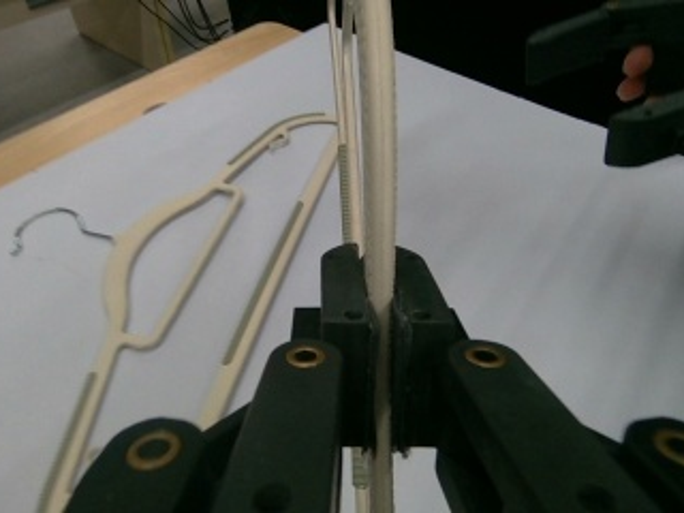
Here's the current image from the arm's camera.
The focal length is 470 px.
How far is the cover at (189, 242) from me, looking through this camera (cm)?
34.7 centimetres
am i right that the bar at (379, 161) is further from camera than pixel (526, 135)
No
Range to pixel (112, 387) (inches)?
10.6 inches
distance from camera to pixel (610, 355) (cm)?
30.0 centimetres
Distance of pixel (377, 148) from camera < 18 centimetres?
Yes
